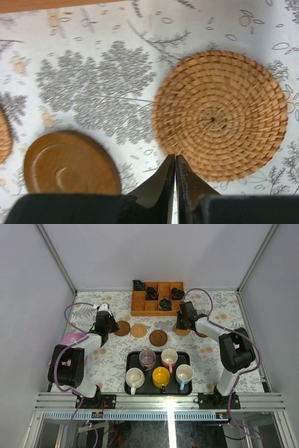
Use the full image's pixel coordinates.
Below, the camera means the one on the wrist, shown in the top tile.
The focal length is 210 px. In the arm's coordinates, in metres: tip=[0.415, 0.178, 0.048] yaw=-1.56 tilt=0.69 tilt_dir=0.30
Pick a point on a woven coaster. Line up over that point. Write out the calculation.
Woven coaster: at (220, 114)
Where the gripper would land: (184, 146)
Error right in the image ≈ 0.028 m
Error up in the image ≈ 0.028 m
Image right, in the arm's axes = (cos(yaw), sin(yaw)) = (cos(-1.56), sin(-1.56)) = (0.011, -1.000)
Image up, in the arm's axes = (-sin(yaw), cos(yaw)) = (1.000, 0.011)
Move = error right × image right + error up × image up = 0.028 × (0.011, -1.000) + 0.028 × (1.000, 0.011) = (0.028, -0.028) m
New position = tip + move = (0.415, 0.178) + (0.028, -0.028) = (0.443, 0.150) m
Length of the move = √(0.028² + (-0.028)²) = 0.040 m
Lined up to begin with (within 0.02 m)? 0.040 ≥ 0.02, so no
